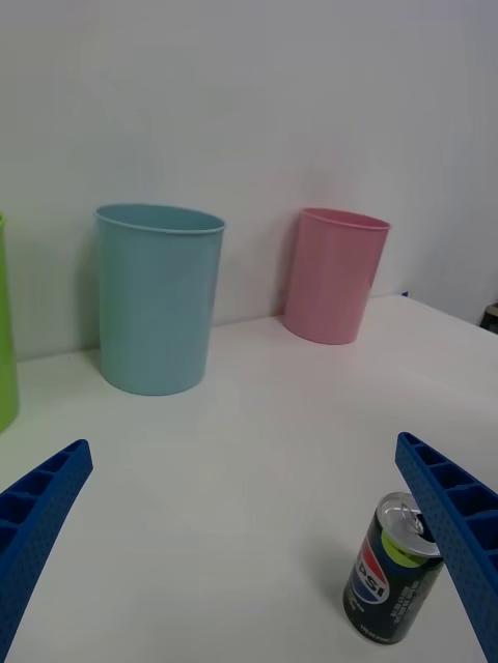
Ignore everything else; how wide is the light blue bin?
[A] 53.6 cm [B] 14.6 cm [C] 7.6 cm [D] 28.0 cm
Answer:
B
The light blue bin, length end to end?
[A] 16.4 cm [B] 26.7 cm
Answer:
B
